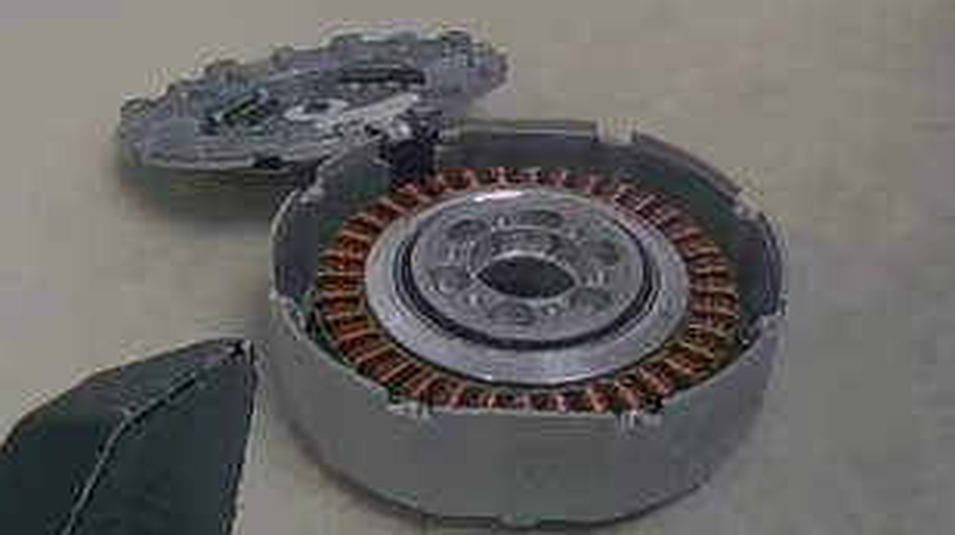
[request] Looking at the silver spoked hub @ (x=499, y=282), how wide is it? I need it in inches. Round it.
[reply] 2 inches
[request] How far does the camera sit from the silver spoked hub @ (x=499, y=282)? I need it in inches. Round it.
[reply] 9 inches
